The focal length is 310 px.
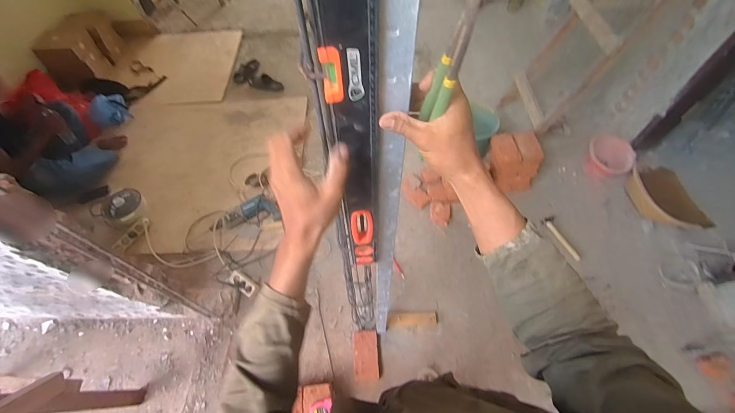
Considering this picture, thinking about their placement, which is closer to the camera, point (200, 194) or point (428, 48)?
point (200, 194)

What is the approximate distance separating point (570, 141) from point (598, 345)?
6.499 ft

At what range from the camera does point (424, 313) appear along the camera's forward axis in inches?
56.20

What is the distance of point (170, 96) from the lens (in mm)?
2266

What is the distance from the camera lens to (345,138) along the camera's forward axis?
399 mm

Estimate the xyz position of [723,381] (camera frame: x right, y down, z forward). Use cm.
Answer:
(149.1, 73.1, 130.5)

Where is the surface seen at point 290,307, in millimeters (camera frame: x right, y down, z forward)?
(-89, 117, 361)

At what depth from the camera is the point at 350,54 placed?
0.307m

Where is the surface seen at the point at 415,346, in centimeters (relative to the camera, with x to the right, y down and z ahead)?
(21.1, 61.7, 137.2)

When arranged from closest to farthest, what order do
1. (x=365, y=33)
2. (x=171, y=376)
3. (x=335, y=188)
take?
1. (x=365, y=33)
2. (x=335, y=188)
3. (x=171, y=376)

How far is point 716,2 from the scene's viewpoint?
4.341 ft

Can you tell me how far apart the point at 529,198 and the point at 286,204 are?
1757 mm

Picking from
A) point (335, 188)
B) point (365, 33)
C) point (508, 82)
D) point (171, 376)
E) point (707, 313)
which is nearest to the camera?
point (365, 33)

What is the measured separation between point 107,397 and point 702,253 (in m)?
2.673

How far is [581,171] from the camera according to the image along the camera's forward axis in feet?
5.911

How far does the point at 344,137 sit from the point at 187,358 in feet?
4.656

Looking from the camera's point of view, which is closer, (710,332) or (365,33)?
(365,33)

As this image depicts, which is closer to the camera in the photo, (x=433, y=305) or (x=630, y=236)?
(x=433, y=305)

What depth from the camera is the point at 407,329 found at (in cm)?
139.8

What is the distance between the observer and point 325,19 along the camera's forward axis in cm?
27.9

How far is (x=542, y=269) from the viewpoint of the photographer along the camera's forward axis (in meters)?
0.352

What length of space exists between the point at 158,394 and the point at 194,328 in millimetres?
261

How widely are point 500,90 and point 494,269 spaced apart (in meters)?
2.256
